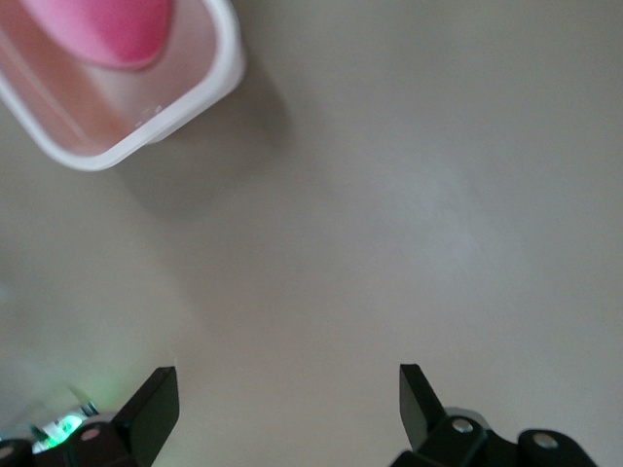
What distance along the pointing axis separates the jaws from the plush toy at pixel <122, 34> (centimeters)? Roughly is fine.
28
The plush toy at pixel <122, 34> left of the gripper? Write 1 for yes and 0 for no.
1
